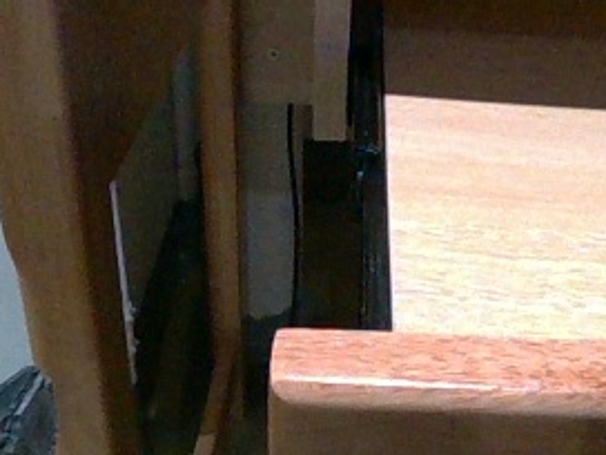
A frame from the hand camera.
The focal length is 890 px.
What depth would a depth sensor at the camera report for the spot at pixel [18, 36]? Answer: 340 mm
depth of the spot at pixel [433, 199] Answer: 268 mm
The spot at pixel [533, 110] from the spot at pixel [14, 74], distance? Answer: 200 mm
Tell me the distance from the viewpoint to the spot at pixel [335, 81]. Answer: 329 mm
